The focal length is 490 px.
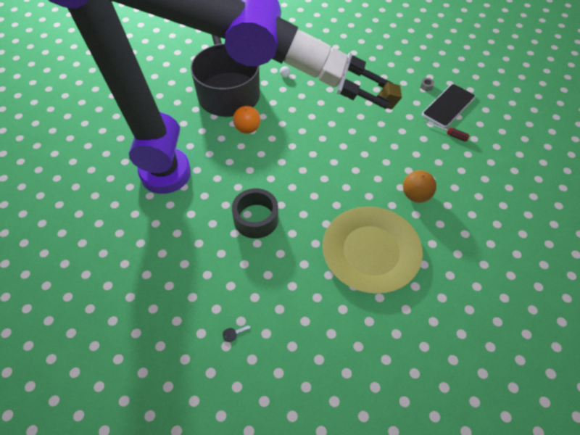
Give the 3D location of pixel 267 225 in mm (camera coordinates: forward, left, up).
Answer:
(1032, 46, -16)

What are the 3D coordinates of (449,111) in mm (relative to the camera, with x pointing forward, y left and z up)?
(1258, -405, 270)

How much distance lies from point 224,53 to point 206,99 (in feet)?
0.512

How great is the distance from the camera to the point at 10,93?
51.42 inches

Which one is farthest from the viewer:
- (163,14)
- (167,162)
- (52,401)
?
(167,162)

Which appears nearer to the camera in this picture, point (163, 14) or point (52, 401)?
point (163, 14)

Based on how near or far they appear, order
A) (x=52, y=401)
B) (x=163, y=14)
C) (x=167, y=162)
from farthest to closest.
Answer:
1. (x=167, y=162)
2. (x=52, y=401)
3. (x=163, y=14)

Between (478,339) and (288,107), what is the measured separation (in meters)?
0.714

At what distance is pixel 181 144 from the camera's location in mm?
1208

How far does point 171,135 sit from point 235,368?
49.4cm

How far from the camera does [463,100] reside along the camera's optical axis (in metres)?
1.280

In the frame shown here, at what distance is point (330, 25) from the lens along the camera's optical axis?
146.2cm

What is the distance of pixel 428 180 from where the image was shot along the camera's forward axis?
3.495ft

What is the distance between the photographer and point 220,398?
34.67 inches

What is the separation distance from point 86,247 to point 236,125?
17.35 inches

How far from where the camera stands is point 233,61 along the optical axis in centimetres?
131.2

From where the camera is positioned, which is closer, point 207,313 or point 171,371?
point 171,371

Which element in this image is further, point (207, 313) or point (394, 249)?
point (394, 249)

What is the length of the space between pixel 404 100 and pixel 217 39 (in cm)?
51.0

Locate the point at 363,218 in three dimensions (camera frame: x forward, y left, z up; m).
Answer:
(1.078, -0.160, -0.002)

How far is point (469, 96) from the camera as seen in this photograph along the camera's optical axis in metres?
1.289

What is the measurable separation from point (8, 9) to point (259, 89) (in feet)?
2.850

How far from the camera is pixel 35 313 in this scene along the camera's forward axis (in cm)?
96.8
